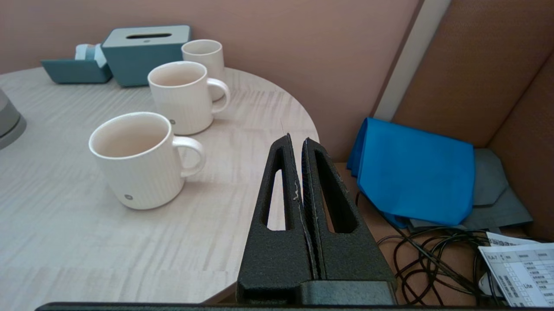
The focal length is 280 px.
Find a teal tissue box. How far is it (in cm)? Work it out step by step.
Pixel: (66, 70)
Endpoints: (76, 60), (76, 83)
Apparent span = 83 - 60 = 23 px
Physical span ≈ 5.2 cm
Depth = focal length × physical span / apparent span = 280 × 5.2 / 23 = 63.3 cm
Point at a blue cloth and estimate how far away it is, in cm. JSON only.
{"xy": [410, 164], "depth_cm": 69.9}
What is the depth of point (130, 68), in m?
0.578
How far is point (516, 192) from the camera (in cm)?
70.8
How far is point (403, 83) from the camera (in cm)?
73.1
